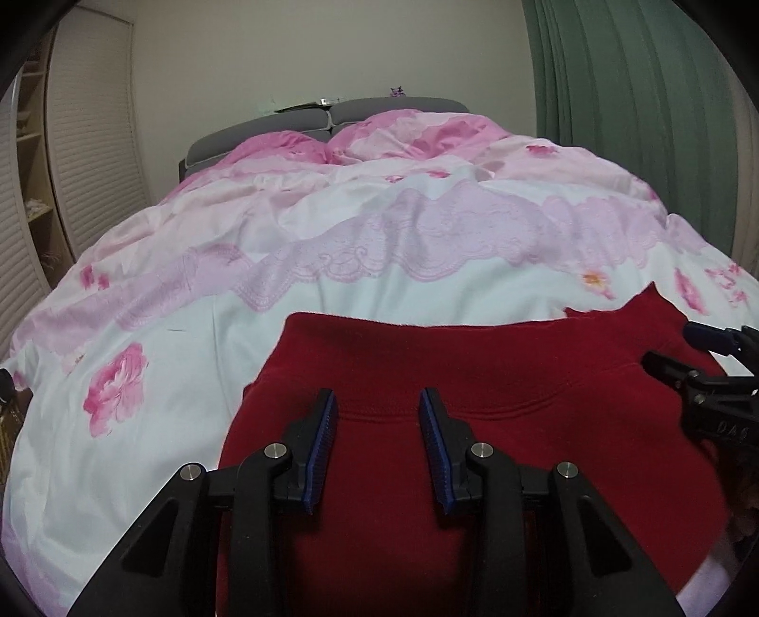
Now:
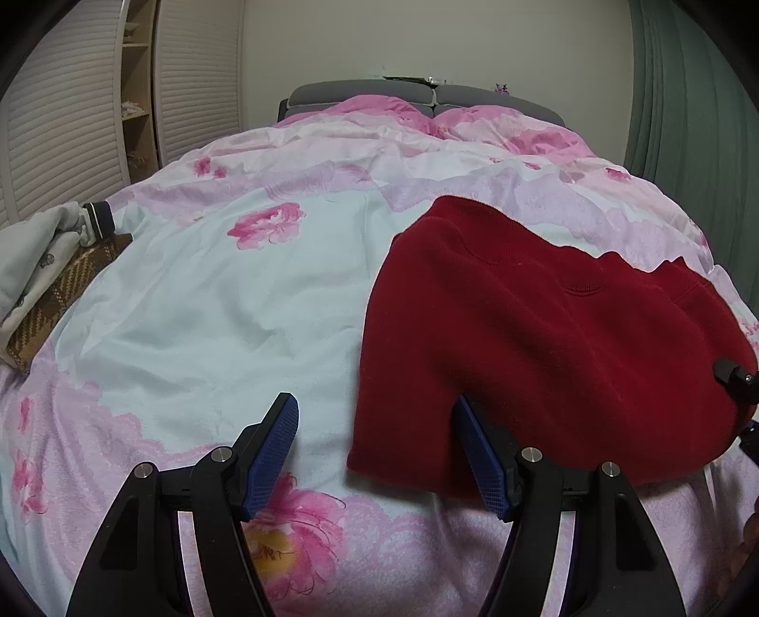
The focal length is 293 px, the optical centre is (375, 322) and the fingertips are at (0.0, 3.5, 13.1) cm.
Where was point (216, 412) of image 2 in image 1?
out of view
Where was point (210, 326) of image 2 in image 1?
[104, 534]
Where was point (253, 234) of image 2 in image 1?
[101, 408]
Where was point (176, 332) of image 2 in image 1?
[81, 537]
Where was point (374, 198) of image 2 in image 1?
[228, 305]
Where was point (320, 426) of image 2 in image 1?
out of view
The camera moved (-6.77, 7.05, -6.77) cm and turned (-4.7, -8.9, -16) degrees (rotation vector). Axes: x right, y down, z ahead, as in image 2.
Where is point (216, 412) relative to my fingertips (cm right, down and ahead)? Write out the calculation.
In image 1: out of view, so can't triangulate
Estimated depth ≈ 14.3 cm
Right of the camera ≈ -9.0 cm
Down from the camera ≈ 5.1 cm
From the fingertips = (right, down, depth) - fingertips = (-9.0, 5.1, 14.3) - (0.0, 3.5, 13.1) = (-9.0, 1.6, 1.2) cm
Between the fingers? no
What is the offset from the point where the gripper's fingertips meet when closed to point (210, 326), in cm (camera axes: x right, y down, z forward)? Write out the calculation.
In image 1: (104, 534)
Lens distortion: too large to triangulate
Estimated depth ≈ 18.2 cm
Right of the camera ≈ -11.5 cm
Down from the camera ≈ 0.3 cm
From the fingertips = (right, down, depth) - fingertips = (-11.5, 0.3, 18.2) - (0.0, 3.5, 13.1) = (-11.5, -3.2, 5.1) cm
Between the fingers? no
